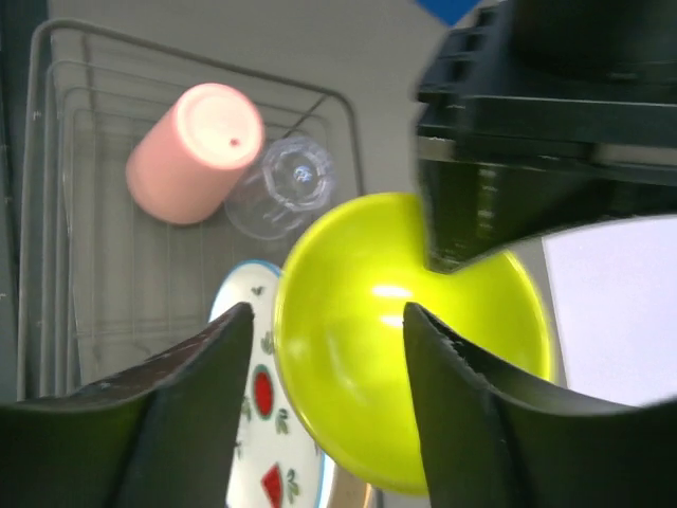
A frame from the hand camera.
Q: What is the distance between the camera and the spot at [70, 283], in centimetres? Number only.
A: 34.8
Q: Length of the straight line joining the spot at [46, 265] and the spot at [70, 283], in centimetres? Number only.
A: 2.3
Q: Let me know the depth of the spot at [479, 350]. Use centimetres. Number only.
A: 10.0
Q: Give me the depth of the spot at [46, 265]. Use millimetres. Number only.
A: 338
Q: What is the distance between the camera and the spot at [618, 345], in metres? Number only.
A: 0.640
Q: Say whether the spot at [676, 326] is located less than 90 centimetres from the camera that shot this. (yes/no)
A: yes
